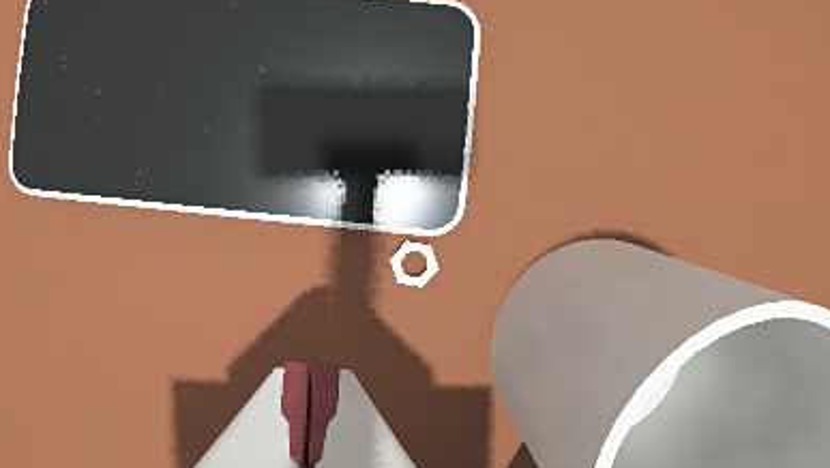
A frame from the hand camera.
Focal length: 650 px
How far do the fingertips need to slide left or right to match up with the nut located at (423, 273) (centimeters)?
right 2.9

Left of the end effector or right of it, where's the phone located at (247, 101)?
left

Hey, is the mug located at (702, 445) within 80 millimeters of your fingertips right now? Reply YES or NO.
NO

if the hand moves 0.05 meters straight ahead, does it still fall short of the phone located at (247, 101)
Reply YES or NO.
YES

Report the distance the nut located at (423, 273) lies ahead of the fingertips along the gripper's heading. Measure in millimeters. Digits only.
60

